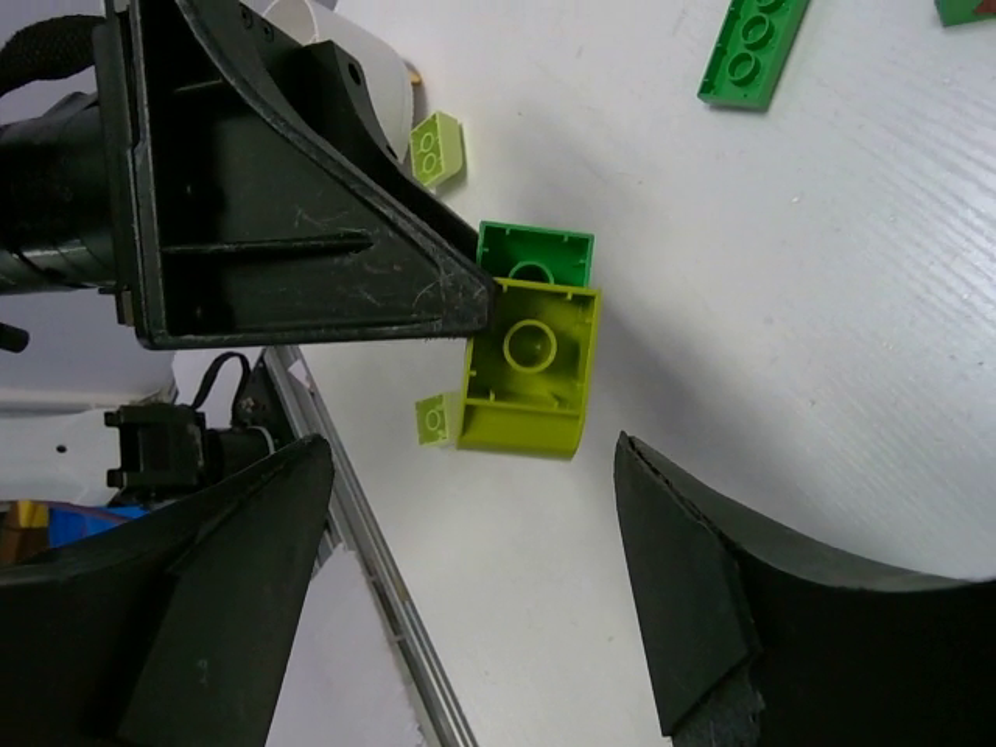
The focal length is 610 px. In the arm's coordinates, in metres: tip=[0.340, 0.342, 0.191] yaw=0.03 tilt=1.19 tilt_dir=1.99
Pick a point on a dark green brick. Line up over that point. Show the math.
Dark green brick: at (536, 252)
Going straight down, the gripper lands at: (500, 451)
Gap right in the image ≈ 0.003 m
Gap up in the image ≈ 0.055 m
Image right, in the arm's axes = (cos(yaw), sin(yaw)) = (cos(0.03), sin(0.03)) = (1.000, 0.030)
Image up, in the arm's axes = (-sin(yaw), cos(yaw)) = (-0.030, 1.000)
Move = gap right × image right + gap up × image up = 0.003 × (1.000, 0.030) + 0.055 × (-0.030, 1.000) = (0.001, 0.055) m
New position = tip + move = (0.340, 0.342) + (0.001, 0.055) = (0.341, 0.397) m
Distance to move = √(0.001² + 0.055²) = 0.055 m
Lined up before the move (within 0.02 m)? 0.055 ≥ 0.02, so no
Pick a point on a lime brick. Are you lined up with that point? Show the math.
Lime brick: at (533, 371)
Going straight down, the gripper lands at: (500, 451)
Gap right in the image ≈ 0.012 m
Gap up in the image ≈ 0.020 m
Image right, in the arm's axes = (cos(yaw), sin(yaw)) = (cos(0.03), sin(0.03)) = (1.000, 0.030)
Image up, in the arm's axes = (-sin(yaw), cos(yaw)) = (-0.030, 1.000)
Move = gap right × image right + gap up × image up = 0.012 × (1.000, 0.030) + 0.020 × (-0.030, 1.000) = (0.011, 0.020) m
New position = tip + move = (0.340, 0.342) + (0.011, 0.020) = (0.351, 0.362) m
Distance to move = √(0.011² + 0.020²) = 0.023 m
Lined up (within 0.02 m)? 0.023 ≥ 0.02, so no
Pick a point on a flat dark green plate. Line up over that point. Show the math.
Flat dark green plate: at (754, 49)
Going straight down, the gripper lands at: (500, 451)
Gap right in the image ≈ 0.017 m
Gap up in the image ≈ 0.188 m
Image right, in the arm's axes = (cos(yaw), sin(yaw)) = (cos(0.03), sin(0.03)) = (1.000, 0.030)
Image up, in the arm's axes = (-sin(yaw), cos(yaw)) = (-0.030, 1.000)
Move = gap right × image right + gap up × image up = 0.017 × (1.000, 0.030) + 0.188 × (-0.030, 1.000) = (0.011, 0.189) m
New position = tip + move = (0.340, 0.342) + (0.011, 0.189) = (0.351, 0.531) m
Distance to move = √(0.011² + 0.189²) = 0.189 m
Lined up before the move (within 0.02 m)? 0.189 ≥ 0.02, so no
